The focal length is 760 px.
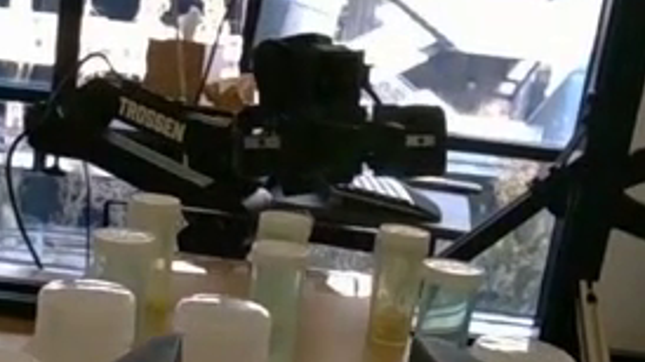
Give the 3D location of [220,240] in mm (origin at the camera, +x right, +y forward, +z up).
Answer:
(-104, 754, -60)

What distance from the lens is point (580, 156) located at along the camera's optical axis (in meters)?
0.781

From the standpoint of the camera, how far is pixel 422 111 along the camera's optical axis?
2.181 feet

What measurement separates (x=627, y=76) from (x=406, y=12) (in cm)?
236.8

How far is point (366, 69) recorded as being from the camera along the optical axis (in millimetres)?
680

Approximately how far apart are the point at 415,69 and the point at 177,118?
7.852 ft

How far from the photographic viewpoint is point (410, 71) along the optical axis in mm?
3093

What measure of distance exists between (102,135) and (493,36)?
8.169 ft

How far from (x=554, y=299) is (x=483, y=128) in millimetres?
2394

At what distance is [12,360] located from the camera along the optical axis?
176mm

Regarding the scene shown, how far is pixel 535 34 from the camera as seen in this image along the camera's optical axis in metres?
3.097

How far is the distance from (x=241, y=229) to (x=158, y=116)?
0.151 m

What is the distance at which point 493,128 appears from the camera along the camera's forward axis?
3.143 m

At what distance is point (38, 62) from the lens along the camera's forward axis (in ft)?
10.096

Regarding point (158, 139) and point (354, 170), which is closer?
point (354, 170)

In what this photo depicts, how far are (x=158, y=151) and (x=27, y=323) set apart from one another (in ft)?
0.736

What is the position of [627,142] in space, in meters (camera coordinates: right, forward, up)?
(0.284, 0.763, 0.035)

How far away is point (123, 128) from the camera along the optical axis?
80.7 centimetres

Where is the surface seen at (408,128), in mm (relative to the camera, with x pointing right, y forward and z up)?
(69, 653, 43)

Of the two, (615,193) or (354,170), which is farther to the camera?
(615,193)
